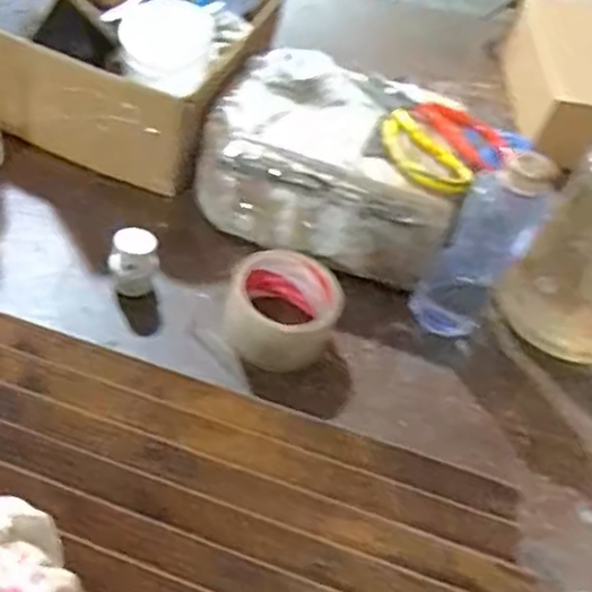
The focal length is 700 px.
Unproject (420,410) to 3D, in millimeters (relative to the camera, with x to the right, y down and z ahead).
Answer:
(94, 91, 612)

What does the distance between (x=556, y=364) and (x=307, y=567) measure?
324mm

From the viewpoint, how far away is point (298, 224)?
2.153ft

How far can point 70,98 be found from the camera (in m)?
0.665

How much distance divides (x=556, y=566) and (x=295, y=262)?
286 mm

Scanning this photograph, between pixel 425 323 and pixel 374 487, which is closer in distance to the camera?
pixel 374 487

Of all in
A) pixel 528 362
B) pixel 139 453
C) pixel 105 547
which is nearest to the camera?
pixel 105 547

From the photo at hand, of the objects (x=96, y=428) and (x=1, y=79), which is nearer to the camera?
(x=96, y=428)

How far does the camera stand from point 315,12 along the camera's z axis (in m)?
1.022

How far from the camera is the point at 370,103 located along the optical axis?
69.3cm

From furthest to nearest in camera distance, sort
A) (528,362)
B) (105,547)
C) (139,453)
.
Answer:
(528,362), (139,453), (105,547)

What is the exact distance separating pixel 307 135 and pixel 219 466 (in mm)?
318

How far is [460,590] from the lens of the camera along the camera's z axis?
46.1cm

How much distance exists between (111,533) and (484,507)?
9.60 inches

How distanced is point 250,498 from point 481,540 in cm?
14.6

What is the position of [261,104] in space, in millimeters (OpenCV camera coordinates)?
(-36, -183, 663)

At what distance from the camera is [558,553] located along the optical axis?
55.7 cm

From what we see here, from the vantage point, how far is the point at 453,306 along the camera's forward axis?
26.57 inches

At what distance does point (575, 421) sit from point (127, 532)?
38.8cm

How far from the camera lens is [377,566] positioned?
45.9 centimetres

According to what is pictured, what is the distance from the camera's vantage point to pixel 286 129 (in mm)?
651

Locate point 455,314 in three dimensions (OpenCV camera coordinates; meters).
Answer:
(0.134, 0.014, 0.675)
